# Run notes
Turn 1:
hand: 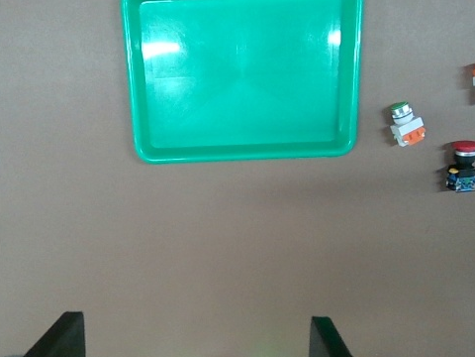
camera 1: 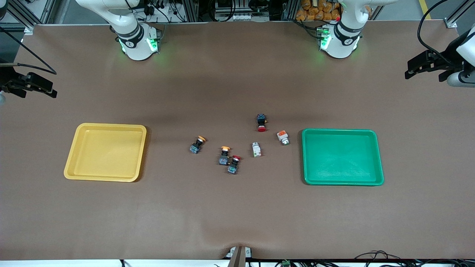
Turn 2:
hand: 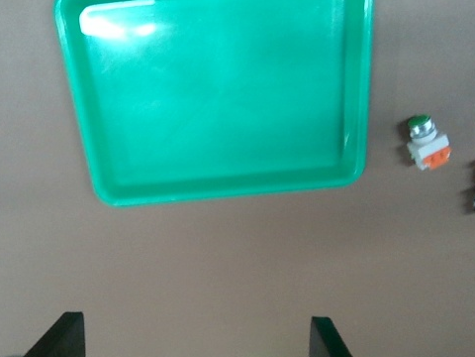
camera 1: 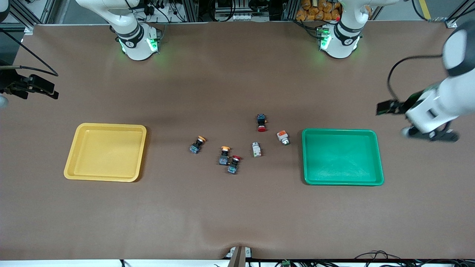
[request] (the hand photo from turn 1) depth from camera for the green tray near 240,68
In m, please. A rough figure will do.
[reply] roughly 0.58 metres
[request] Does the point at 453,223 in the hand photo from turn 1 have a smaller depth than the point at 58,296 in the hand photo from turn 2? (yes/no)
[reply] no
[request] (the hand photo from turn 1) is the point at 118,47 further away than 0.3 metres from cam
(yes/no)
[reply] yes
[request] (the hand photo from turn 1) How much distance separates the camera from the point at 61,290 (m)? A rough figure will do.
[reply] roughly 0.65 metres
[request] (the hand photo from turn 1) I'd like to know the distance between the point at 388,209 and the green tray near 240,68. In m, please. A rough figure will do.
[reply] roughly 0.34 metres
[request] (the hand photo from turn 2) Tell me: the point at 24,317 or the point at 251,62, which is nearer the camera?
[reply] the point at 251,62
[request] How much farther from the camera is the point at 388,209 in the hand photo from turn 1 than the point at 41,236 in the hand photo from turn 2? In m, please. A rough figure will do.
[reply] 0.14 metres
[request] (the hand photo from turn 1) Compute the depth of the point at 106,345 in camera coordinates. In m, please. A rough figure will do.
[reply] roughly 0.69 metres
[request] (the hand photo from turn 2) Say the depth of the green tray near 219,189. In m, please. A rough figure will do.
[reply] roughly 0.49 metres
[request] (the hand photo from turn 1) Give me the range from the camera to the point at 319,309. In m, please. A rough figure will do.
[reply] roughly 0.70 metres
